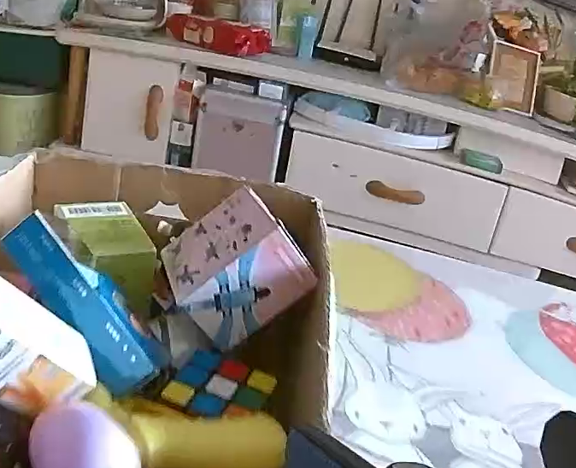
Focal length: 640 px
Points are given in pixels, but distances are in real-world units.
The distance of the spot at pixel [461, 343] from the spot at pixel [312, 159] is about 101 centimeters.
The distance of the spot at pixel [55, 295] from the spot at pixel [519, 100] is about 138 centimeters.
The distance of the spot at pixel [185, 114] from the spot at pixel [542, 348] is about 116 centimeters.
